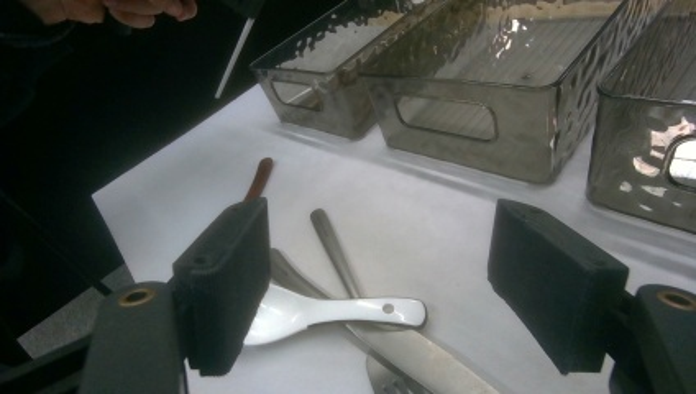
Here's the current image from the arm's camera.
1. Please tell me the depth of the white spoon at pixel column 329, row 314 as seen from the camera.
around 20.9 centimeters
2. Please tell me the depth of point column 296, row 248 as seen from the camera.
around 28.1 centimeters
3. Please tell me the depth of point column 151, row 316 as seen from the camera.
around 6.0 centimeters
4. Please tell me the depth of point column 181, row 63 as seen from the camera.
around 108.3 centimeters
